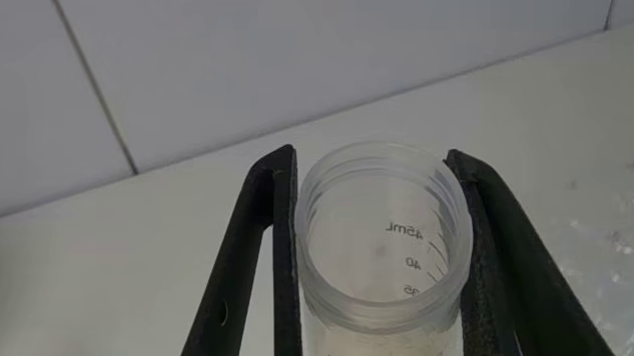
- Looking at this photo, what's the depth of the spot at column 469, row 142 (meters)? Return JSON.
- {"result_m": 0.475}
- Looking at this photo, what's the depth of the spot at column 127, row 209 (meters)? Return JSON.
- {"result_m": 0.468}
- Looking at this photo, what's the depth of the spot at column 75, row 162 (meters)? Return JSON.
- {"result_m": 0.465}
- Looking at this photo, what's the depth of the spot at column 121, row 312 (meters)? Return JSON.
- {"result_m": 0.409}
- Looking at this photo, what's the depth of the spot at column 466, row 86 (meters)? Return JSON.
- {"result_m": 0.516}
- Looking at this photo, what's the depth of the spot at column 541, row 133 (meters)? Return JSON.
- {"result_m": 0.474}
